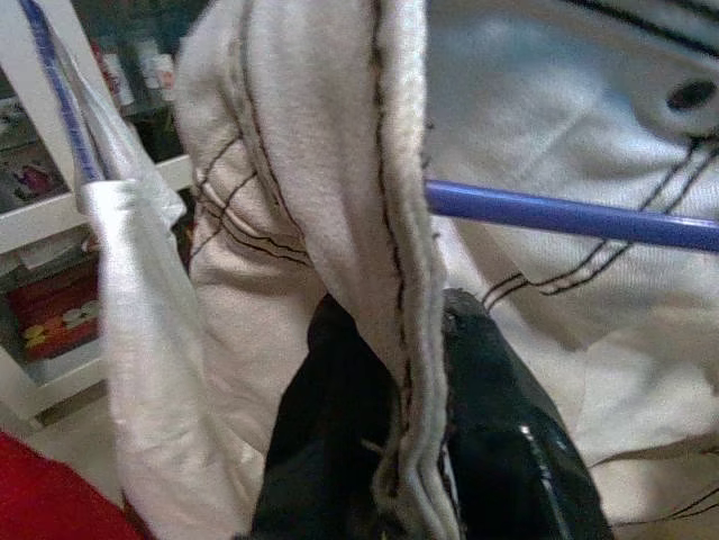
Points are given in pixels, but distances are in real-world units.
* **spatial distance the point at (28, 275) to the point at (233, 339):** 36 inches
* **distance camera to the point at (585, 368):** 4 inches
* **shallower of the point at (28, 275) and the point at (557, 65):** the point at (557, 65)
* **the point at (233, 339) z-depth:** 4 inches
* **the point at (627, 258) observed depth:** 3 inches
* **the point at (590, 92) depth:** 3 inches
